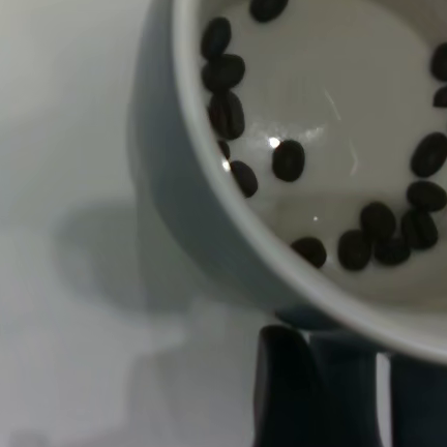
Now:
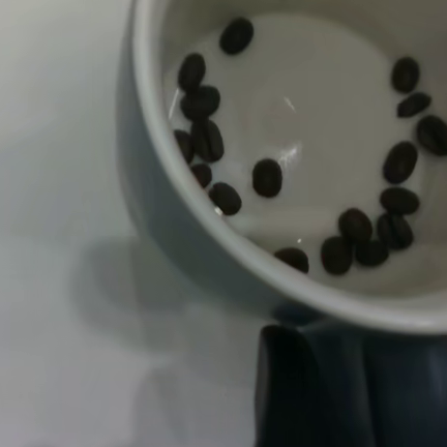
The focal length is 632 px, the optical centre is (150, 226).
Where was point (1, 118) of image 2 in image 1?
out of view
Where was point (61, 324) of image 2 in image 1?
[58, 129]
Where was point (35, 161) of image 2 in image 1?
out of view
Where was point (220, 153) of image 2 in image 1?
moved
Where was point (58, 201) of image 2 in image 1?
out of view
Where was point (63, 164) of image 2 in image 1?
out of view
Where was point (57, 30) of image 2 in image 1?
out of view
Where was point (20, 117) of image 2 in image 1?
out of view
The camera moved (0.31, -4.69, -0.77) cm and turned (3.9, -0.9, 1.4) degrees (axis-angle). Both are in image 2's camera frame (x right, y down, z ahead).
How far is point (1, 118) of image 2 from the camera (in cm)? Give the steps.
Match in image 1: out of view, so can't triangulate
Estimated depth ~ 20.9 cm
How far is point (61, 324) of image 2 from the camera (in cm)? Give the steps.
Match in image 1: (58, 129)
Lens distortion: small
Without the rotation = (58, 129) rotated by (-3.9, 0.9, -1.4) degrees = (67, 175)
Shift in y = 175 - 324 = -149 px
Pixels from centre = 175 - 226 = -51 px
Depth = (focal length * move down - pixels from centre * move ahead) / shift = (632 * (-4.69) - (-51) * (-0.77)) / (-149) = (-2964.08 - 39.27) / (-149) = -3003.35 / (-149) = 20.2 cm
